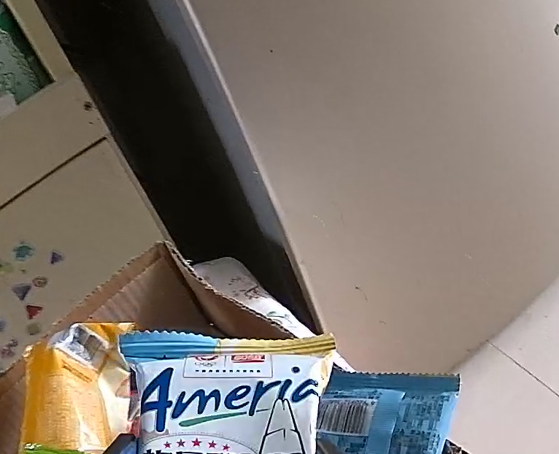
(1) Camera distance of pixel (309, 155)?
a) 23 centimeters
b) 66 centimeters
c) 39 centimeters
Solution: c)
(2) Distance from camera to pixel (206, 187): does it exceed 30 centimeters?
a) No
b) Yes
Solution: b)
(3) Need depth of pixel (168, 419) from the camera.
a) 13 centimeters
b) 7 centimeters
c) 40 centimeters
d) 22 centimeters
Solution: a)
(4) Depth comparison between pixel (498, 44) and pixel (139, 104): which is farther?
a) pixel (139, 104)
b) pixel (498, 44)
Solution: a)
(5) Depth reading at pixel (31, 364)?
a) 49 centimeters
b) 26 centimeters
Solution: b)
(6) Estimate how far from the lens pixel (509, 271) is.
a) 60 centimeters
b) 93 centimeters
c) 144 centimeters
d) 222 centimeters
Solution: a)
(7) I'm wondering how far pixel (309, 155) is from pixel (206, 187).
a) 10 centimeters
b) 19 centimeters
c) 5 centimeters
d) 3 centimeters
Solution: b)
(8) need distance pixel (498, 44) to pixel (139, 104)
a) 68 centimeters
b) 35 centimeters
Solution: b)
